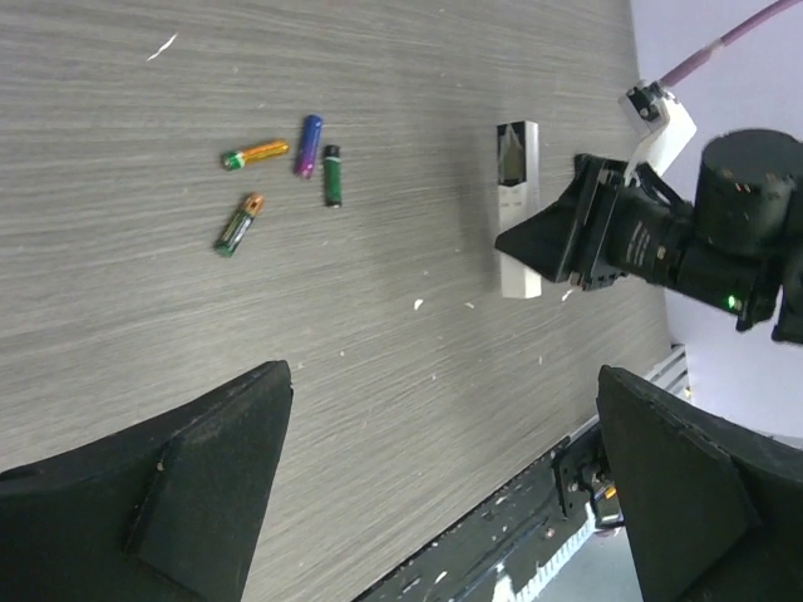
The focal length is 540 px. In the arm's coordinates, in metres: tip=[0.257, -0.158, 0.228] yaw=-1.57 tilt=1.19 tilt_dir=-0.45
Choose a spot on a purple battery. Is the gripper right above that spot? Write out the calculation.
Purple battery: at (313, 124)
Where the gripper would land: (154, 365)
Offset right in the image ≈ 0.085 m
Offset up in the image ≈ 0.161 m
Image right, in the arm's axes = (cos(yaw), sin(yaw)) = (cos(-1.57), sin(-1.57)) = (0.001, -1.000)
Image up, in the arm's axes = (-sin(yaw), cos(yaw)) = (1.000, 0.001)
Move = offset right * image right + offset up * image up = 0.085 * (0.001, -1.000) + 0.161 * (1.000, 0.001) = (0.161, -0.085) m
Goal = tip + move = (0.257, -0.158) + (0.161, -0.085) = (0.418, -0.243) m
Length of the move = sqrt(0.161^2 + (-0.085)^2) = 0.182 m
Lined up (within 0.02 m)? 0.182 >= 0.02, so no
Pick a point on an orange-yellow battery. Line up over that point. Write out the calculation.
Orange-yellow battery: at (239, 157)
Where the gripper would land: (154, 365)
Offset right in the image ≈ 0.035 m
Offset up in the image ≈ 0.124 m
Image right, in the arm's axes = (cos(yaw), sin(yaw)) = (cos(-1.57), sin(-1.57)) = (0.001, -1.000)
Image up, in the arm's axes = (-sin(yaw), cos(yaw)) = (1.000, 0.001)
Move = offset right * image right + offset up * image up = 0.035 * (0.001, -1.000) + 0.124 * (1.000, 0.001) = (0.124, -0.035) m
Goal = tip + move = (0.257, -0.158) + (0.124, -0.035) = (0.381, -0.193) m
Length of the move = sqrt(0.124^2 + (-0.035)^2) = 0.129 m
Already lined up (within 0.02 m)? 0.129 >= 0.02, so no
